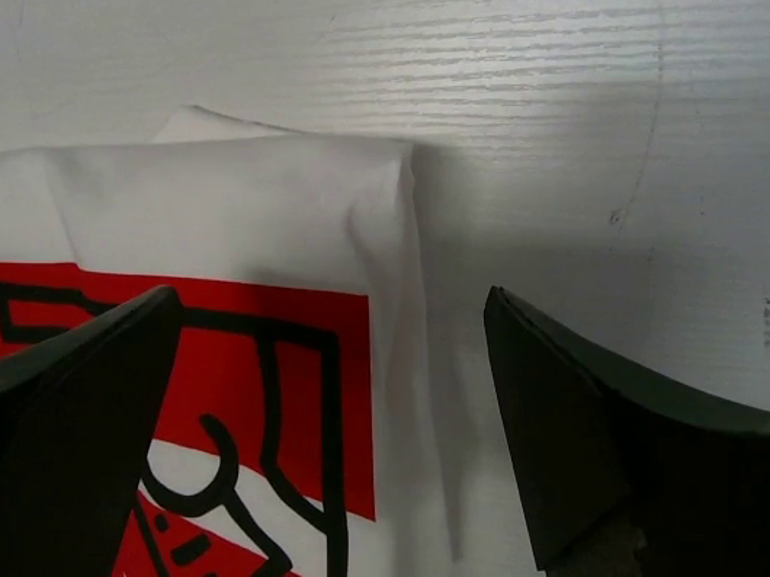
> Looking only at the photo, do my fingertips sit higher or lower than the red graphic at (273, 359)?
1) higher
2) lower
1)
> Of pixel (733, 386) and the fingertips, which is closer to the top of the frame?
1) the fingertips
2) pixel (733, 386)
1)
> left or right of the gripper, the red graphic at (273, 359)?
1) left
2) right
1)
